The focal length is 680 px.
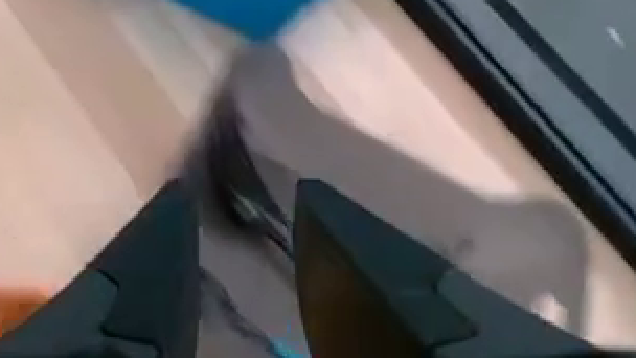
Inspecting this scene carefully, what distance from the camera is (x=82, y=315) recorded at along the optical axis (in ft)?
0.21

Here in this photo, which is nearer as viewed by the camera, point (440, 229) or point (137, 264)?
point (137, 264)

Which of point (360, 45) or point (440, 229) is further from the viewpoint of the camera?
point (360, 45)

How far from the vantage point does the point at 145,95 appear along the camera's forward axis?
1.227 feet

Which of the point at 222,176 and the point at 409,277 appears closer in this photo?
the point at 409,277

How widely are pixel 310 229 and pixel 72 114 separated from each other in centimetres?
28.4

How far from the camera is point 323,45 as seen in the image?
0.45 metres

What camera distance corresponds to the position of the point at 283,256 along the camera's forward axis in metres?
0.37

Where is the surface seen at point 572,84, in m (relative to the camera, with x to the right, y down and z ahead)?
(0.654, -0.255, 1.930)

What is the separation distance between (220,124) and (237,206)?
0.148ft

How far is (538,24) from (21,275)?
1884mm

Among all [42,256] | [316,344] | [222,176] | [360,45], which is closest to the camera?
[316,344]

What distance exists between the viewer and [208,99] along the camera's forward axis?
391 millimetres

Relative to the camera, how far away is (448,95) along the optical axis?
476mm

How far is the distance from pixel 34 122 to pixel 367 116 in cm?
20.5

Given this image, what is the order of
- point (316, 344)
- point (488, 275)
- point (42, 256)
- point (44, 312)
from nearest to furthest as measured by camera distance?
point (44, 312), point (316, 344), point (42, 256), point (488, 275)

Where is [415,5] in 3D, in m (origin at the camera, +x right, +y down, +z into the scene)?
(0.066, -0.122, 0.485)

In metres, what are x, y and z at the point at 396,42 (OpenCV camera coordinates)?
(0.051, -0.093, 0.474)

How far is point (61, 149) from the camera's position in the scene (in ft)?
1.11

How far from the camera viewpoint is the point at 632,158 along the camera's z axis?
75.38 inches

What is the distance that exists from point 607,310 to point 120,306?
0.44 meters

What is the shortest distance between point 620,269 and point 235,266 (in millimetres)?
259

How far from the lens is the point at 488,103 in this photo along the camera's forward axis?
0.49m
